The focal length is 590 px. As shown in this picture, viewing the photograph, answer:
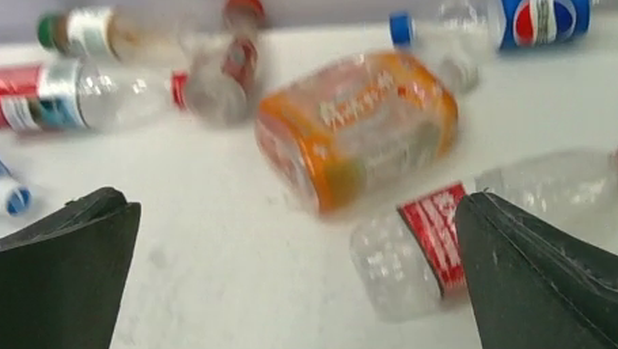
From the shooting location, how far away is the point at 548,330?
9.9cm

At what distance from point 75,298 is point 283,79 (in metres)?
0.468

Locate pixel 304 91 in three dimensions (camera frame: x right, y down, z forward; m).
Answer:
(-0.003, -0.068, 0.483)

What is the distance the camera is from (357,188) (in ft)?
1.470

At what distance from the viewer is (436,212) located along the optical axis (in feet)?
1.328

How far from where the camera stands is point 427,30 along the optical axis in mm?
538

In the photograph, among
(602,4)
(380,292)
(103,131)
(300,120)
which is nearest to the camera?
(380,292)

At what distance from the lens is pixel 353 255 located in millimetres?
420

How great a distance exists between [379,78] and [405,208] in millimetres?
121

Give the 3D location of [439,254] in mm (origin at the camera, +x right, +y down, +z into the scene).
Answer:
(85, 52, 391)

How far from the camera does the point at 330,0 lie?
0.584 m

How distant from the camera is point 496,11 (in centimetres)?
51.0

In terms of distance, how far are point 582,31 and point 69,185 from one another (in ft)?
1.565

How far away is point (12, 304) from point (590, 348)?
0.084 m

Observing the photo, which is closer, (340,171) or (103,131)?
(340,171)

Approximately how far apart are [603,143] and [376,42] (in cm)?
22.5

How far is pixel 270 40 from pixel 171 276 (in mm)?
264

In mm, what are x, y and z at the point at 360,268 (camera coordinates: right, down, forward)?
(36, 65, 422)

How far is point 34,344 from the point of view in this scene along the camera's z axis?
0.098 metres

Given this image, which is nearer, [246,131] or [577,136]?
[577,136]

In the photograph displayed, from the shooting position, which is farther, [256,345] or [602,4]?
[602,4]

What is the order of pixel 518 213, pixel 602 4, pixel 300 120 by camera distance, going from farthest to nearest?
pixel 602 4 → pixel 300 120 → pixel 518 213

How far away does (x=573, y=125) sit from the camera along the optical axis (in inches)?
19.14
